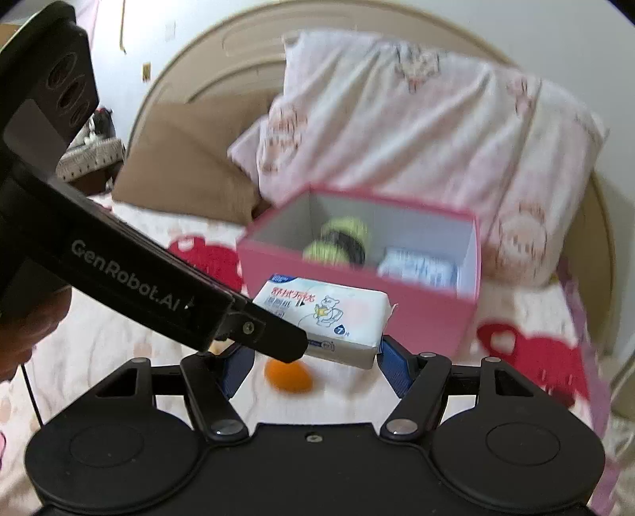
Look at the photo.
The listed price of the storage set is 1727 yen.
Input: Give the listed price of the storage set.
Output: 1727 yen
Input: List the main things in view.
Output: gripper, open box, wrapped packets, green-and-black roll, orange object, pillow, bed
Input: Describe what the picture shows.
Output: A black gripper holds a small white packet above a bed, in front of an open pink box containing a green-and-black roll and another packet.
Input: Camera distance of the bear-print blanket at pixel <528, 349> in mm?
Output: About 317 mm
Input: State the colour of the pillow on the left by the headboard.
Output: The pillow on the left is brown.
